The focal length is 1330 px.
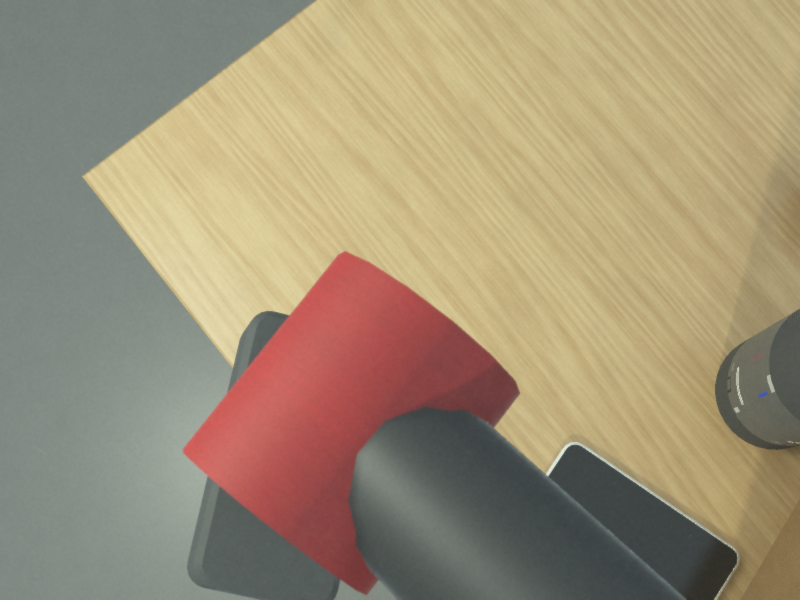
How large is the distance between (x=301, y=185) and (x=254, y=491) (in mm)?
676

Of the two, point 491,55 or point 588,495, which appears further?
point 491,55

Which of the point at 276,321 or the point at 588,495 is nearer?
the point at 276,321

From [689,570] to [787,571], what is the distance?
87mm

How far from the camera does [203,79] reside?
5.676 ft

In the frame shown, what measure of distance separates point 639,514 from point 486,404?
0.615m

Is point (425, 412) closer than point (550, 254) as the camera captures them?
Yes

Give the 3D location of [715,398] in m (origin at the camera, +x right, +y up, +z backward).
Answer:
(0.242, -0.076, -1.018)

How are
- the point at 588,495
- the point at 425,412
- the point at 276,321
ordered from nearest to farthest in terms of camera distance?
the point at 425,412, the point at 276,321, the point at 588,495

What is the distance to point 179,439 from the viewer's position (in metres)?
1.647

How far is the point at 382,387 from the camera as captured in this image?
1.301 ft

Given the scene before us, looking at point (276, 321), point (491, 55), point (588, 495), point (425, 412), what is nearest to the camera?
point (425, 412)

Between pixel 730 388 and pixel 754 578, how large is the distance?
146mm

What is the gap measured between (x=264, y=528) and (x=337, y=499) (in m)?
0.147

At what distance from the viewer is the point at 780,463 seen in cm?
100.9

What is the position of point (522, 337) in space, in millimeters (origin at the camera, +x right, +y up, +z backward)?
(95, -29, -1027)

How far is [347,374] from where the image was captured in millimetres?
397

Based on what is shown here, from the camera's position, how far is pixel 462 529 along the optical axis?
0.373m

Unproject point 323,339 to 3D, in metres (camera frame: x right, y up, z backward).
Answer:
(-0.023, -0.012, -0.405)

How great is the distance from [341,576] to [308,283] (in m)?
0.646

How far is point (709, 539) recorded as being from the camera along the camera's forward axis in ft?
3.252

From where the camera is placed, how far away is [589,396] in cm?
101.9

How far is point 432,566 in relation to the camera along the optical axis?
14.77 inches
